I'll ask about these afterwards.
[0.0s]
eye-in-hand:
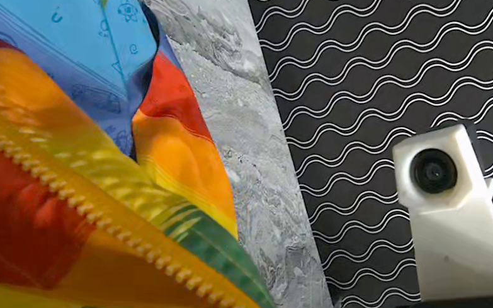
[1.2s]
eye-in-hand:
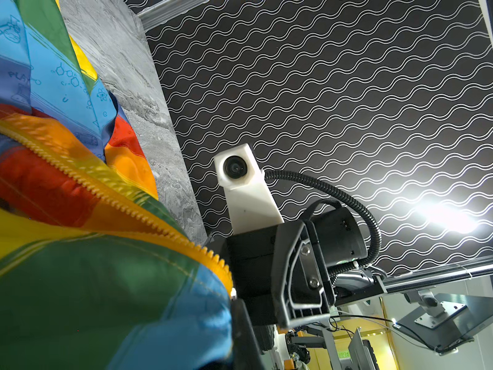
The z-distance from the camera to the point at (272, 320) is 16 cm.
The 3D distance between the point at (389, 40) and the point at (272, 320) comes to 73 cm.
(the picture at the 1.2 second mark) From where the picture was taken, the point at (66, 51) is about 20 cm away.
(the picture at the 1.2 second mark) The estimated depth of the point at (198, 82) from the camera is 65 cm.
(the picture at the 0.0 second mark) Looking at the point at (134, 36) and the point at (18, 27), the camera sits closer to the point at (18, 27).
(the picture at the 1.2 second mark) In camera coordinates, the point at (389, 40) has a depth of 58 cm.
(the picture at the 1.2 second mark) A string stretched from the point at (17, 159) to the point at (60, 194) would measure 4 cm.
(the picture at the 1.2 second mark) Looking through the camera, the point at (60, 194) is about 11 cm away.
